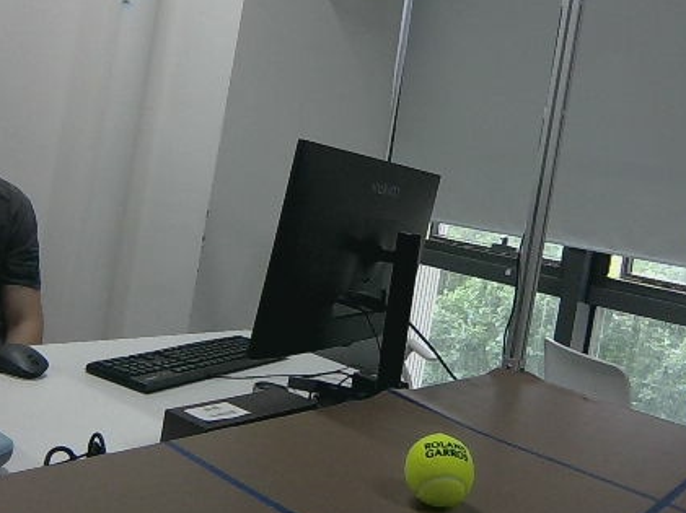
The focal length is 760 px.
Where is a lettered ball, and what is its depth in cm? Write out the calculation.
Pixel: (439, 463)
Edge pixels: (439, 434), (439, 507)
Apparent size = 507 - 434 = 73 px
Real size: about 6.7 cm
Distance = focal length * real size / apparent size = 760 * 6.7 / 73 = 69.8 cm
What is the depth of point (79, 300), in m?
2.600
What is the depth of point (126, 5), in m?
2.545
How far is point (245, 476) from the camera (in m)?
0.737
